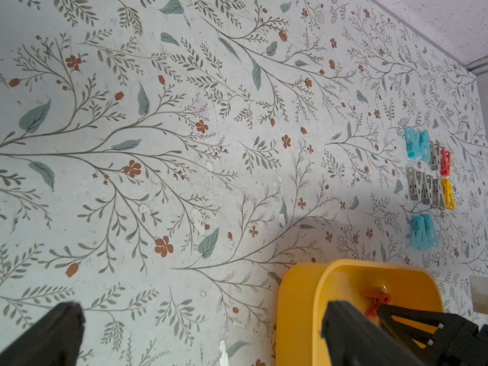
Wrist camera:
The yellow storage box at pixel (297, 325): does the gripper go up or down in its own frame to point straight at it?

down

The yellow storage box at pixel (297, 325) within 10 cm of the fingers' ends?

no

